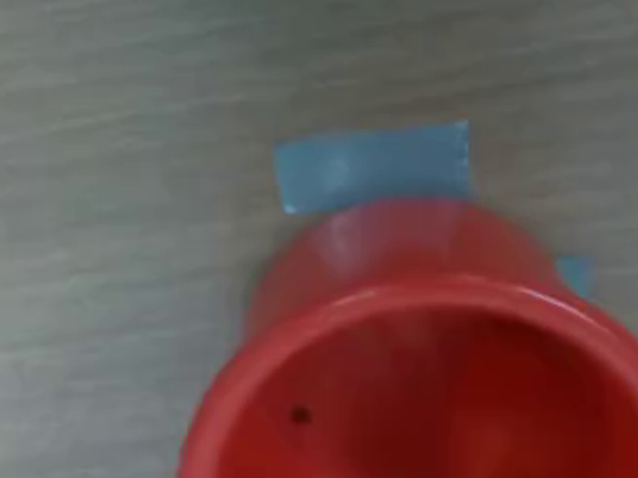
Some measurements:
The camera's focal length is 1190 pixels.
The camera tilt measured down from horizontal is 70 degrees.
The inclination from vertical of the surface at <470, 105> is 90 degrees.
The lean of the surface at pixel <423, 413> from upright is 87 degrees.
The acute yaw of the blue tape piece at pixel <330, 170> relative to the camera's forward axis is 85 degrees.
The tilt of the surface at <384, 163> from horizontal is 1 degree.
